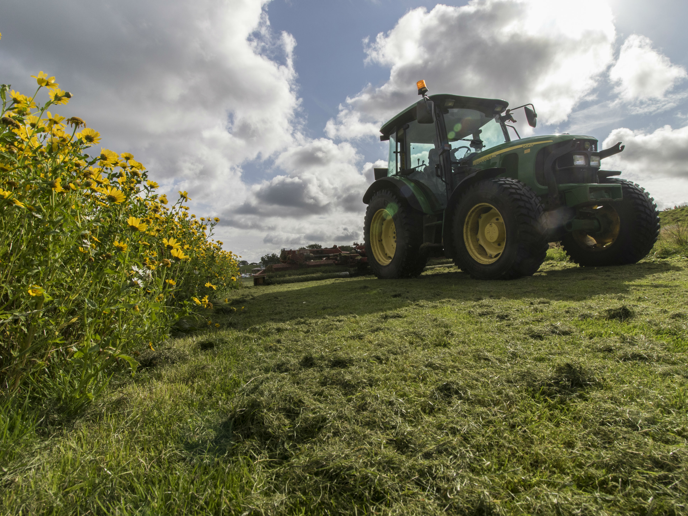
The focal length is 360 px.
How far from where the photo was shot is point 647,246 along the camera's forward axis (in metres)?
4.61

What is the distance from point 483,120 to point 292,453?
5.46 m

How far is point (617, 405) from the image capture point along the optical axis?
3.46 ft

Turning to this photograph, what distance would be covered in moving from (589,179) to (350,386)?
4.46 metres

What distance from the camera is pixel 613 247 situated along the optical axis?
4.81 m

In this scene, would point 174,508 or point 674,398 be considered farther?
point 674,398

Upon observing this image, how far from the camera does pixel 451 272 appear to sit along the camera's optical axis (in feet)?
20.4

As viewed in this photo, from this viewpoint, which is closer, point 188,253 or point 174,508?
point 174,508

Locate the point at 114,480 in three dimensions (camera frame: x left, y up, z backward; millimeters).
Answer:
(548, -533, -870)

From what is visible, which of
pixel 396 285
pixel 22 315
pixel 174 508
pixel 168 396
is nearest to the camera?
pixel 174 508

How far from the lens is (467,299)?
3080 millimetres

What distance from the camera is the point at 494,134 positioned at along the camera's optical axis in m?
5.25

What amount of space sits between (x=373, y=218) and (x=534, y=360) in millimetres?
4991

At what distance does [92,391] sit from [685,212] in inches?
857

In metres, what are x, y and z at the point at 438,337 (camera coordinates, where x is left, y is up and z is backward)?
(-0.51, -0.43, -1.95)

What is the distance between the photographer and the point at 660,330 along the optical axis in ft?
5.81

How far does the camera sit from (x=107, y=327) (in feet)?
4.97

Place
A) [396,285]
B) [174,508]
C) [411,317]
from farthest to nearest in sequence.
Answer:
[396,285]
[411,317]
[174,508]

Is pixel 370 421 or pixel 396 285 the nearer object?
pixel 370 421

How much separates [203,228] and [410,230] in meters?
2.89

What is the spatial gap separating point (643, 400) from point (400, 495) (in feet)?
2.71

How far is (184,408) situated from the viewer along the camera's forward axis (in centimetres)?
125

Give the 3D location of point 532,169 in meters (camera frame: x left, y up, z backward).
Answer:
(-2.23, 1.05, -4.24)
